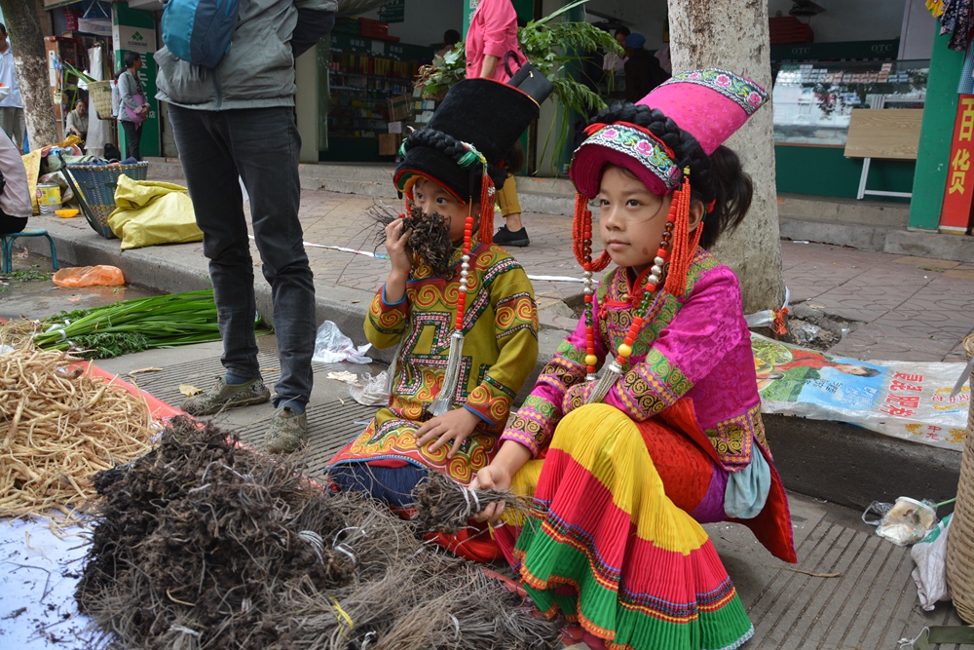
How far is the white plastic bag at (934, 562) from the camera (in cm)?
202.1
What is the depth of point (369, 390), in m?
3.48
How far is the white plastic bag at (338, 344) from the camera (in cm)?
409.8
